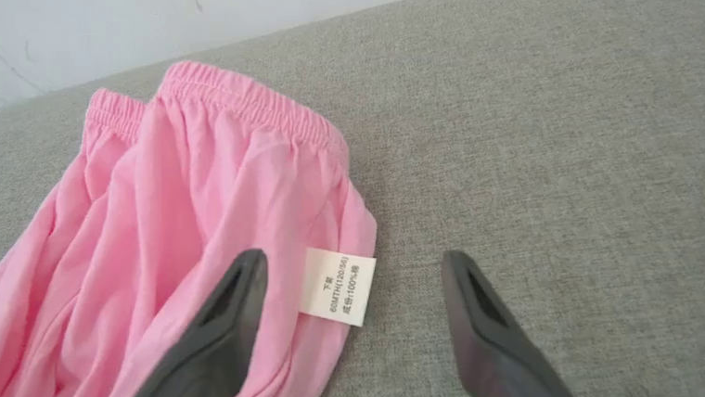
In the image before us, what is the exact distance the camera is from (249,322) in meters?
0.089

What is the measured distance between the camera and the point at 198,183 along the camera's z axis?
167mm

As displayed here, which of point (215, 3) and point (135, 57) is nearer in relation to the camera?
point (215, 3)

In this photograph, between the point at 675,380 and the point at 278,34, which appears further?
the point at 278,34

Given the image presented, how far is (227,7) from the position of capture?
1.611 ft

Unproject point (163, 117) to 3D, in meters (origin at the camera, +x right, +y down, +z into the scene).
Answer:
(-0.072, -0.031, 0.175)

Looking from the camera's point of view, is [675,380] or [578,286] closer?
[675,380]

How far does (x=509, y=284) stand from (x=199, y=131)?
0.414 feet

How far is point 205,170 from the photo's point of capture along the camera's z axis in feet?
0.551

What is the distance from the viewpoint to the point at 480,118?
0.223m

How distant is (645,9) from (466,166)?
0.522 ft

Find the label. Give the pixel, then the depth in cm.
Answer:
(338, 286), 16.2 cm

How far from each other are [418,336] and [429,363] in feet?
0.033

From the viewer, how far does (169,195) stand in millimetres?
168

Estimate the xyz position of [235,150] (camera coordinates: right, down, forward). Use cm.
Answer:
(-4.2, -1.7, 16.5)

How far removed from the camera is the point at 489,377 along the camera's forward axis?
0.080 m

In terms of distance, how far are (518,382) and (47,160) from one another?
1.089 feet

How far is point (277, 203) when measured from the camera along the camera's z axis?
15.3 centimetres
